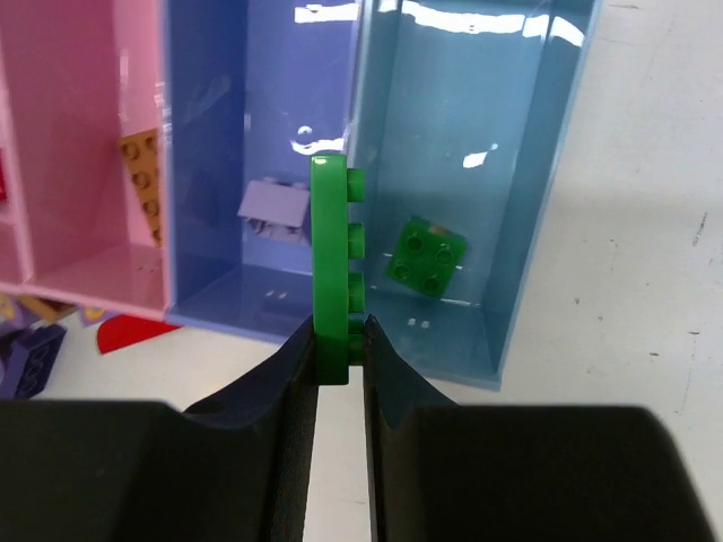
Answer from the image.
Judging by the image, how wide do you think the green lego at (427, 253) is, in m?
0.033 m.
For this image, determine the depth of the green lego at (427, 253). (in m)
0.233 m.
